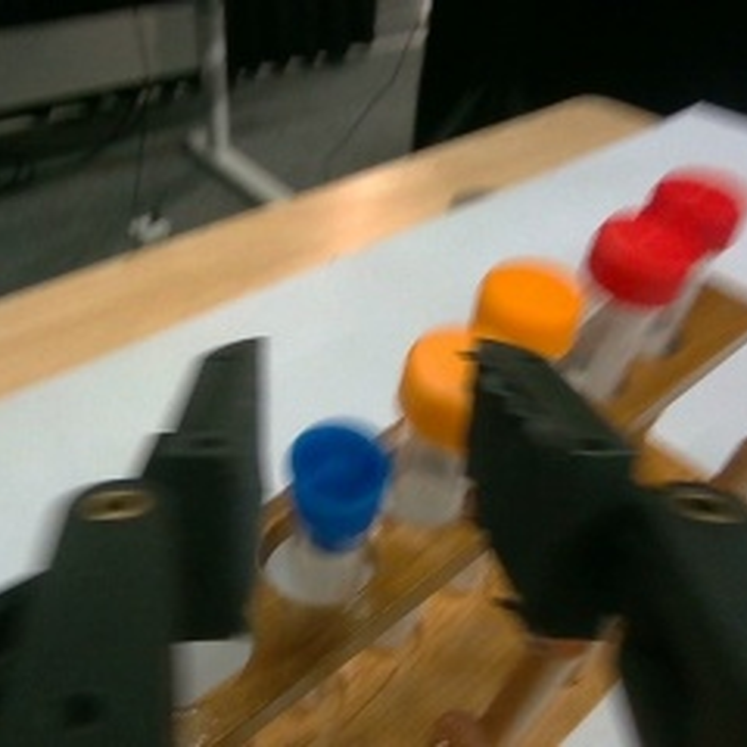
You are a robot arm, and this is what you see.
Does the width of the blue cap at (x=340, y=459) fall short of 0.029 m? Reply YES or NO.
YES
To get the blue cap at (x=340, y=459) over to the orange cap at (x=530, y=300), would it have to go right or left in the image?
Right
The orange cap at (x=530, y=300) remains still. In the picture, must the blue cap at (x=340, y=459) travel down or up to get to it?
Up
